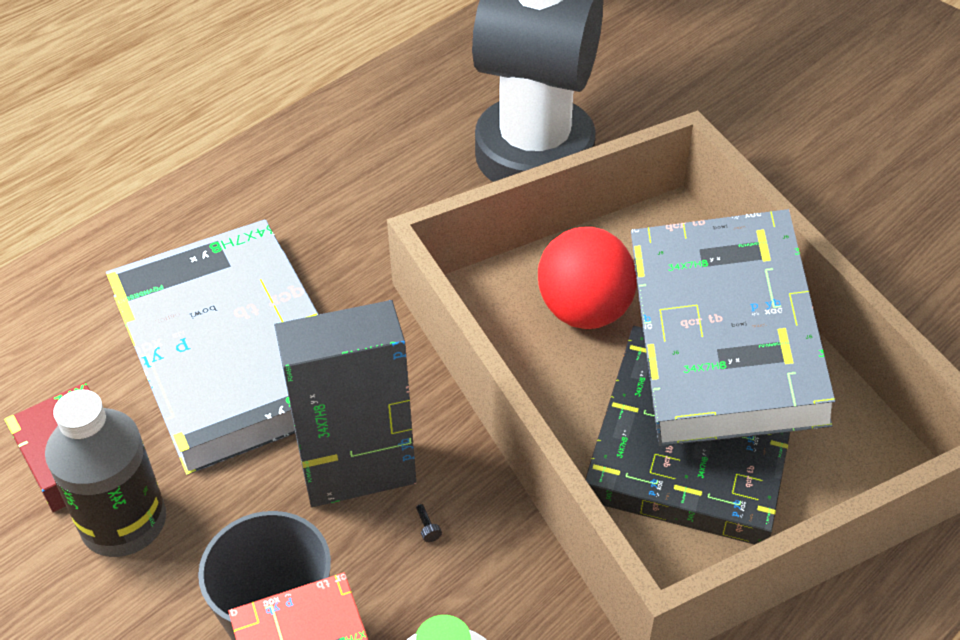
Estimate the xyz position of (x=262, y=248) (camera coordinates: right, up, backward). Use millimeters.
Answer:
(-183, 60, -1044)

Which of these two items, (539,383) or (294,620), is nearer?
(294,620)

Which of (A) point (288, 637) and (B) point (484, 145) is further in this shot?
(B) point (484, 145)

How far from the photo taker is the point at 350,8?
2608 mm

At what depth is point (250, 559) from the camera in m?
0.812

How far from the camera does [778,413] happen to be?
85.8cm

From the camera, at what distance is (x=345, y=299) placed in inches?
41.12

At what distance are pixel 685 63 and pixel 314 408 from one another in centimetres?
62.8

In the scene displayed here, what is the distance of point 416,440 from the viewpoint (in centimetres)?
94.6

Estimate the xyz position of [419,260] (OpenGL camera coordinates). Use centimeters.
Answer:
(-4.7, 4.7, -96.9)

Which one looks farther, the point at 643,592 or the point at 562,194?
the point at 562,194

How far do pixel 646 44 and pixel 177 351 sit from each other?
0.601 meters

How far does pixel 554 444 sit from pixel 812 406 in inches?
7.07

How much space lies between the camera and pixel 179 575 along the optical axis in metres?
0.869

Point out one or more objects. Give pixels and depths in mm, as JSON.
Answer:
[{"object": "box", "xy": [349, 401], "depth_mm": 828}, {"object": "bottle", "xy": [104, 476], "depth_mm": 813}]

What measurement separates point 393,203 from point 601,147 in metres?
0.198

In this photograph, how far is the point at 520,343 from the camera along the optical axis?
39.62 inches

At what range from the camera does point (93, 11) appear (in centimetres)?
260.7
